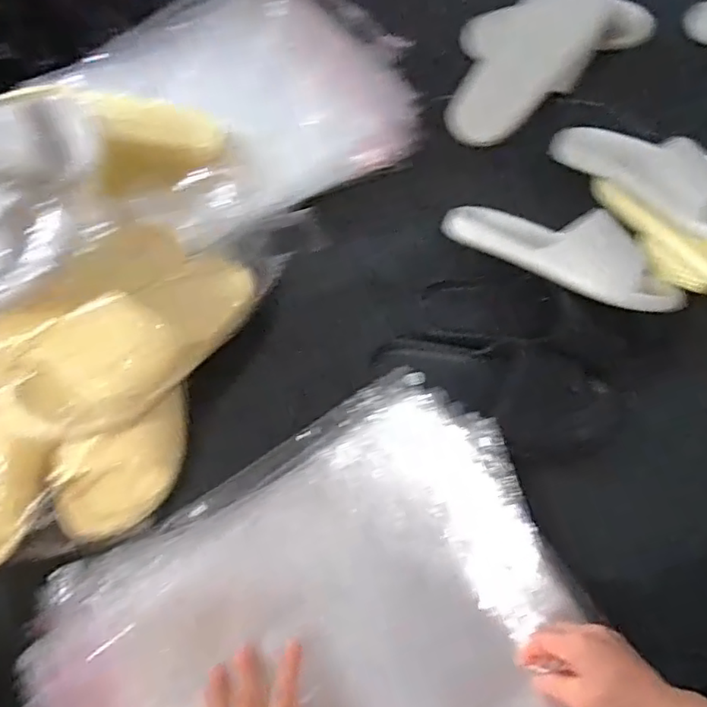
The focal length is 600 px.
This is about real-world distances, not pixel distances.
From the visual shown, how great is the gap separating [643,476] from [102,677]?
0.515 metres

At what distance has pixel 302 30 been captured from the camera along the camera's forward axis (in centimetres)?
77.8

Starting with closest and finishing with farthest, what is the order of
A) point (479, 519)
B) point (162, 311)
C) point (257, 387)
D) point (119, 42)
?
point (479, 519), point (162, 311), point (257, 387), point (119, 42)

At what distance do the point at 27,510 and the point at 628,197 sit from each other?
2.237 ft

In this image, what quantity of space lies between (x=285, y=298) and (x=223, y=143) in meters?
0.203

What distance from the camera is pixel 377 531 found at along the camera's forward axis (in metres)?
0.548

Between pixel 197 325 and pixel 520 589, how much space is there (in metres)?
0.394

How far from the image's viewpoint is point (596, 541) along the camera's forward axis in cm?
55.9

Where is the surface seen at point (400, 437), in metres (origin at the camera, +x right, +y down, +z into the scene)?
(0.047, 0.077, 0.559)

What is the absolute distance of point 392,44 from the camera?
746 millimetres

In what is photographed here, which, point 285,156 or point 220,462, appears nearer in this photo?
point 220,462

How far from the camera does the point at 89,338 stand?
1.830 feet

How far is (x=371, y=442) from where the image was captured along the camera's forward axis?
0.560 meters

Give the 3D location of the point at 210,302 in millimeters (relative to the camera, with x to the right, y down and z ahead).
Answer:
(-142, -54, 635)

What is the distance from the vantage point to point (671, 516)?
59.4 centimetres

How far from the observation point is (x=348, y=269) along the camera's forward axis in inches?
27.45

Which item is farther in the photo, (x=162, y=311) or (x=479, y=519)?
(x=162, y=311)

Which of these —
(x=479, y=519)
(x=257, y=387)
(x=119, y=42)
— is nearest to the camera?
(x=479, y=519)

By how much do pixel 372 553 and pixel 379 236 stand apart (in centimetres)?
35.2

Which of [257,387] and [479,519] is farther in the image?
[257,387]

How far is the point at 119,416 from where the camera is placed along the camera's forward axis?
0.561m

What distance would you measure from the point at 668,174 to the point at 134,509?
0.641 meters

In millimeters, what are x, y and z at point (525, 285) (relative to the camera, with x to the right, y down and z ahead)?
(188, -74, 626)
